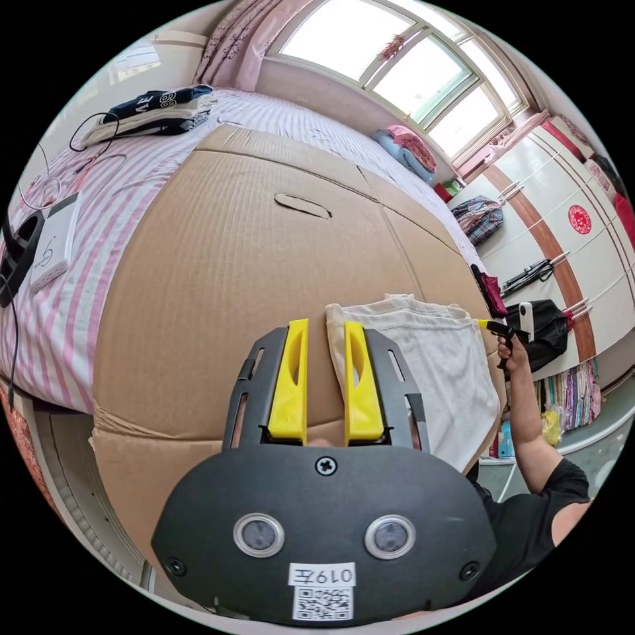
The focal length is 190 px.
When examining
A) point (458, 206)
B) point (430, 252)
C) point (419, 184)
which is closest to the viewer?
point (430, 252)

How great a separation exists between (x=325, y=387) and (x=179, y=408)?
0.563ft

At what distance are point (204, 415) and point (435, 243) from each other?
0.926 metres

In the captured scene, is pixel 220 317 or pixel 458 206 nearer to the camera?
pixel 220 317

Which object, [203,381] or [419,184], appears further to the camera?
[419,184]

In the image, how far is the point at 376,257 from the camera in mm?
396

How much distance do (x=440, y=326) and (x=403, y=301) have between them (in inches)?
6.24

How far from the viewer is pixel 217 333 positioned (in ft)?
0.635

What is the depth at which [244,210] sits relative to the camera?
0.278 metres

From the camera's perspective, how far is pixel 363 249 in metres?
0.385

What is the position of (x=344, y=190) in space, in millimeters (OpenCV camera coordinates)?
(75, -393, 476)

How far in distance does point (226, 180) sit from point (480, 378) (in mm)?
862

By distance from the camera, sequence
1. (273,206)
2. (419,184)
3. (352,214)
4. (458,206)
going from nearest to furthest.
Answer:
(273,206)
(352,214)
(419,184)
(458,206)

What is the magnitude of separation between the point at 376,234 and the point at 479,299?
0.758 metres

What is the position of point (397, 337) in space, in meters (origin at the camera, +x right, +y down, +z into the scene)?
(0.133, 0.027, 0.300)

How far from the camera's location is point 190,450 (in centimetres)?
13.4

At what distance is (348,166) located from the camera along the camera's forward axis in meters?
0.598

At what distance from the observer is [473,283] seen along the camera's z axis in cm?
80.3

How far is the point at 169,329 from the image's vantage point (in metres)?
0.168

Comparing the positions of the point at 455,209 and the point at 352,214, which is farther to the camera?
the point at 455,209

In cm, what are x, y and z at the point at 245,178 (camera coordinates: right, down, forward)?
(-15.9, -30.8, 31.3)

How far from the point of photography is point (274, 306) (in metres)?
0.239

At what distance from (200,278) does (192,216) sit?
4.92 inches
